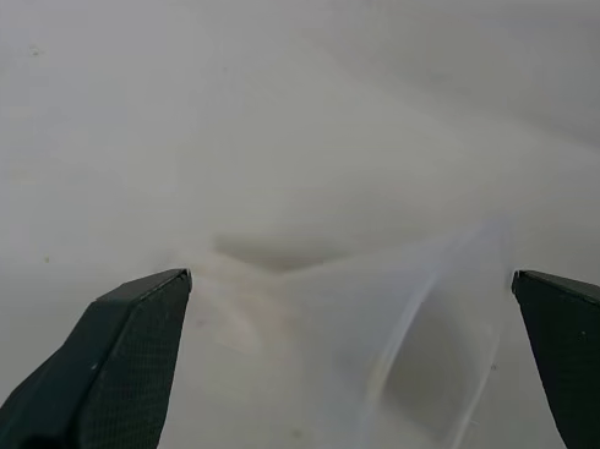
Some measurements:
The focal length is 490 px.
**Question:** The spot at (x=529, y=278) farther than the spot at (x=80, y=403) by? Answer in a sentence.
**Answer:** The additional distance from the camera to the spot at (x=529, y=278), beyond the spot at (x=80, y=403), is 1.4 in.

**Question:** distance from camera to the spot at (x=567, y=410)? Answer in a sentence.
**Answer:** The z-distance from the camera to the spot at (x=567, y=410) is 3.1 in.

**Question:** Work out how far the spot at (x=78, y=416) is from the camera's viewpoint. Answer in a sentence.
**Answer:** In this image, the depth of the spot at (x=78, y=416) is roughly 2.3 in.

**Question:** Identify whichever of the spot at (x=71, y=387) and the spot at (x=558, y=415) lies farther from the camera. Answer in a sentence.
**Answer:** Of the spot at (x=71, y=387) and the spot at (x=558, y=415), the one farther from the camera is the spot at (x=558, y=415).

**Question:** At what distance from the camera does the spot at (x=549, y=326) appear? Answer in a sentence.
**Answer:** The estimated depth of the spot at (x=549, y=326) from the camera is 3.4 in.

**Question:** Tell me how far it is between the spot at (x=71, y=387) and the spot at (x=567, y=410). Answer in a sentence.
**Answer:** The distance separating the spot at (x=71, y=387) and the spot at (x=567, y=410) is roughly 3.0 in.

